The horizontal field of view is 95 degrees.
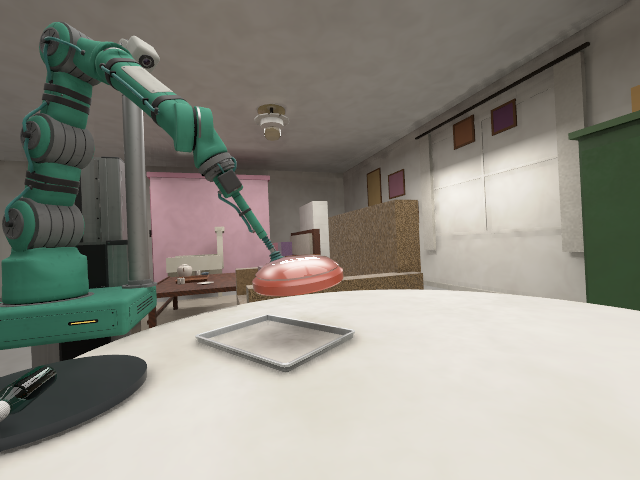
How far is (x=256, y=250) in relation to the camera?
676.7 cm

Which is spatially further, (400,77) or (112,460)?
(400,77)

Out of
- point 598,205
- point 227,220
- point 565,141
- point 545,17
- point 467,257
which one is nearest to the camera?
point 598,205

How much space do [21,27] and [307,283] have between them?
421.2 cm

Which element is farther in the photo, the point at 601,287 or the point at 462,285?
the point at 462,285

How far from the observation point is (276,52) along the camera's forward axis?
130.93 inches

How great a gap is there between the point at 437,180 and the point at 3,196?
9.457 metres

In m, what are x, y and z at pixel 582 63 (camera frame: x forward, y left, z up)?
(3.129, -2.818, 1.895)

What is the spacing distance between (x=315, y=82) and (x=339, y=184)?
5.392 meters

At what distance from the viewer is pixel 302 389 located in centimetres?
38.2

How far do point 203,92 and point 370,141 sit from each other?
3642 mm

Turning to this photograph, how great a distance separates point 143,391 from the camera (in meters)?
0.396

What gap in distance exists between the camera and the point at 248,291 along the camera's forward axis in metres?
1.249

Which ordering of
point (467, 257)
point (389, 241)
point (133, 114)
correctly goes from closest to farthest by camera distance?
point (133, 114), point (389, 241), point (467, 257)

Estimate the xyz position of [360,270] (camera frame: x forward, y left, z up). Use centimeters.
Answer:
(201.0, -27.9, -21.0)

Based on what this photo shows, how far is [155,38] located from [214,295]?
4.094 meters

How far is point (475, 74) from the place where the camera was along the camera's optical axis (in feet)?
13.010

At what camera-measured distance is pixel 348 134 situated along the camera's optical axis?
5.993 m

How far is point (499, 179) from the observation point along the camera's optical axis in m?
4.166

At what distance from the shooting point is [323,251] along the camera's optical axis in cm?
650.2

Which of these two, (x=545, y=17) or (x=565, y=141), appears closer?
(x=545, y=17)

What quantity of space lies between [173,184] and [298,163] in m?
3.234

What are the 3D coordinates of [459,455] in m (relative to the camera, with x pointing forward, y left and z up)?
(0.255, -0.122, -0.189)
